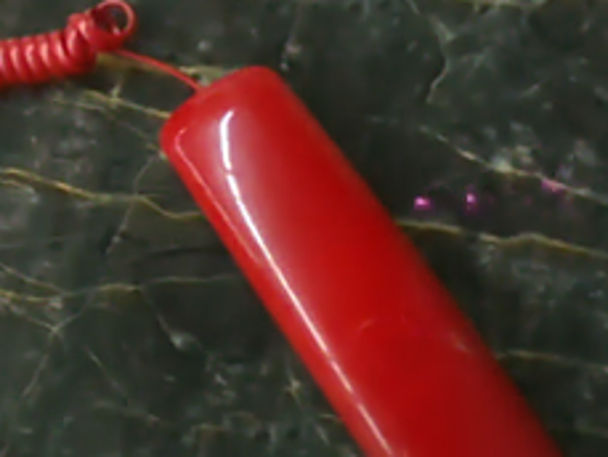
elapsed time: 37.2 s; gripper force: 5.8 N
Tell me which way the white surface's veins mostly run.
The surface is dark, not white; its veins run mostly sideways.
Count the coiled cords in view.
One.
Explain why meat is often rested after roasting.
Resting lets the juices settle back through the meat, so less runs out when it is carved.
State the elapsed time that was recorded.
The elapsed time was 37.2 s.
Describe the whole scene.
A glossy, rounded object lies diagonally across a dark, marble-like surface and runs out of the bottom of the frame. A coiled cord sits at the upper left, with a thin strand leading to the object's end. Small purple spots of light show on the right side of the surface.
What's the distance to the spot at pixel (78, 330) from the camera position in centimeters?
The image puts the spot at pixel (78, 330) at a depth of 39 centimeters.
